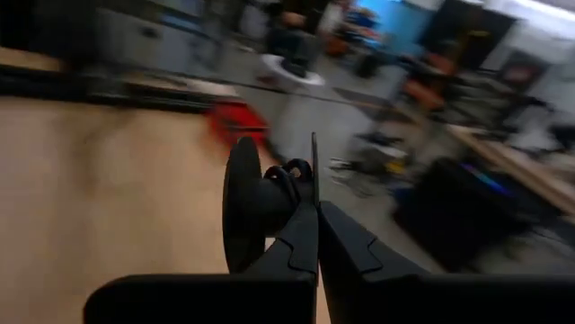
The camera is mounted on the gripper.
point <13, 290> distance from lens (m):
0.280
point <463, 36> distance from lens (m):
2.263
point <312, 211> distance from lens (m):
0.093
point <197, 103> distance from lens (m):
0.694
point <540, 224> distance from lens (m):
1.963
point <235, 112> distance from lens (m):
0.704
